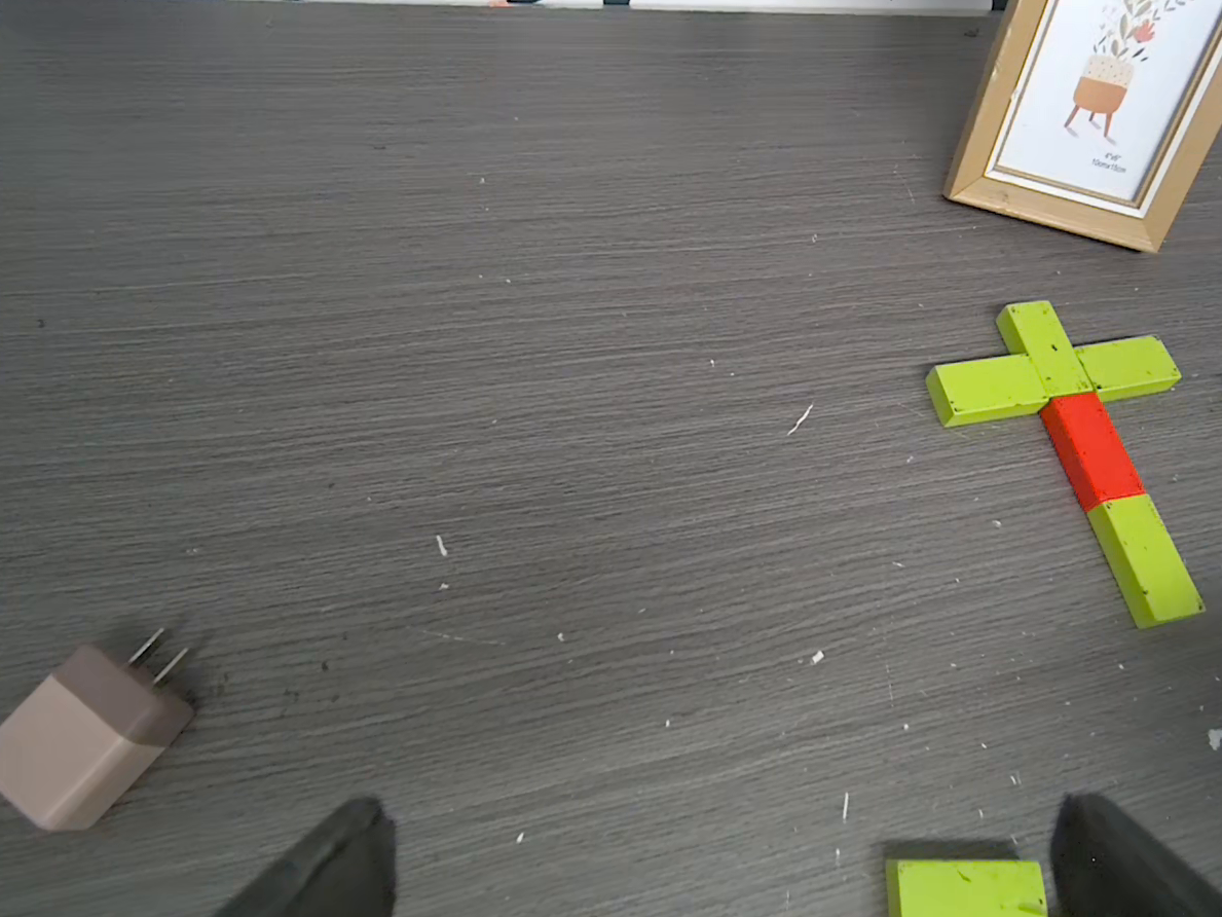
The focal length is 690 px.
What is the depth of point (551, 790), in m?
0.276
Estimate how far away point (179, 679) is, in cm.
27.6
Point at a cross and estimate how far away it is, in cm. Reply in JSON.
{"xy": [1053, 378], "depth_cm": 38.0}
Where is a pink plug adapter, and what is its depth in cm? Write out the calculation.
Position in the image: (94, 725)
Edges: (47, 677), (143, 770)
Span in pixels = √((143 - 47)² + (770 - 677)²) = 134 px
Physical span ≈ 4.6 cm
Depth = focal length × physical span / span in pixels = 690 × 4.6 / 134 = 23.7 cm
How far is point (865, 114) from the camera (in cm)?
48.9
